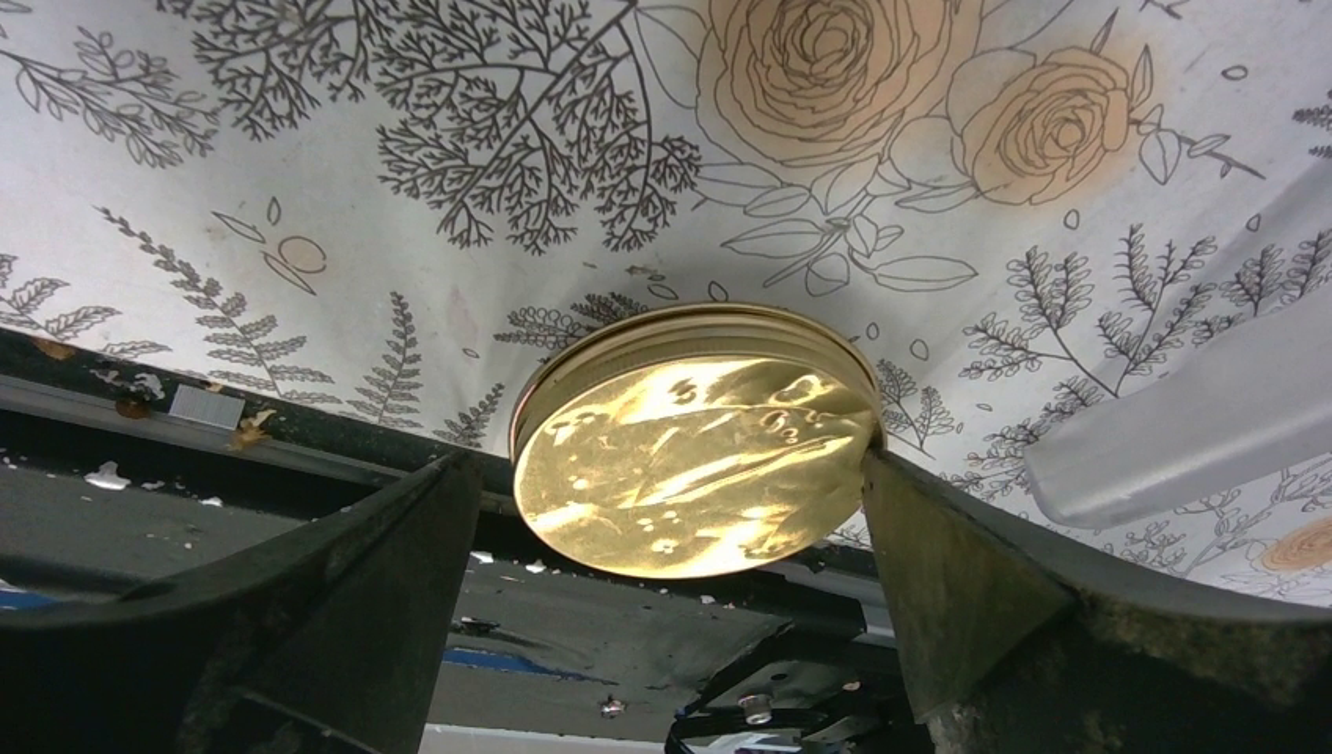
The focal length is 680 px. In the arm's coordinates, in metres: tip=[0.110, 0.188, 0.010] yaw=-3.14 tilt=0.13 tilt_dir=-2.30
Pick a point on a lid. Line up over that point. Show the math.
Lid: pixel (693, 448)
Going straight down, the gripper lands at: (668, 468)
Offset right in the picture ≈ 0.005 m
Offset up in the picture ≈ 0.013 m
Picture right, in the arm's axes = (cos(yaw), sin(yaw)) = (cos(-3.14), sin(-3.14)) = (-1.000, -0.002)
Picture up, in the arm's axes = (-sin(yaw), cos(yaw)) = (0.002, -1.000)
Move = offset right × picture right + offset up × picture up = 0.005 × (-1.000, -0.002) + 0.013 × (0.002, -1.000) = (-0.005, -0.013) m
Target = tip + move = (0.110, 0.188) + (-0.005, -0.013) = (0.105, 0.175) m
Distance to move = √((-0.005)² + (-0.013)²) = 0.014 m
Lined up already (within 0.02 m)? 0.014 < 0.02, so yes
